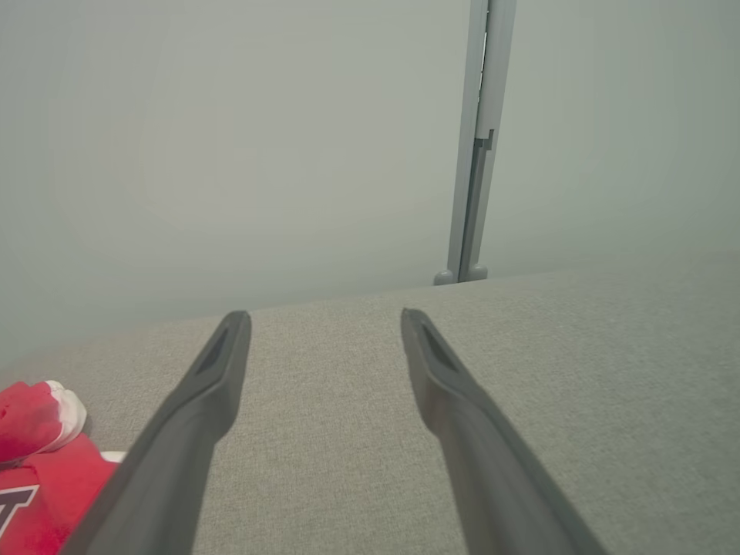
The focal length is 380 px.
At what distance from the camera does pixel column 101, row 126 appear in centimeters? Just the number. 52.0
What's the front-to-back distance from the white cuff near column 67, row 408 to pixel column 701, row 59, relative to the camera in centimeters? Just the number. 45.5
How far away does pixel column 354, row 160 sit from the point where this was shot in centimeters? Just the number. 64.8
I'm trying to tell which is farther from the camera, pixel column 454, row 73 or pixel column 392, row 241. pixel column 392, row 241
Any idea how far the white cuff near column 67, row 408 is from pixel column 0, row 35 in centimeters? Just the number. 52.4
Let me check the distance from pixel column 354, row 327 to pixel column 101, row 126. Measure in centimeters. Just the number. 48.4
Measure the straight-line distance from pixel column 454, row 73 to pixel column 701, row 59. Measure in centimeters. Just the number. 46.6
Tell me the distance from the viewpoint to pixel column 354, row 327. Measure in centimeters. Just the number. 39.2
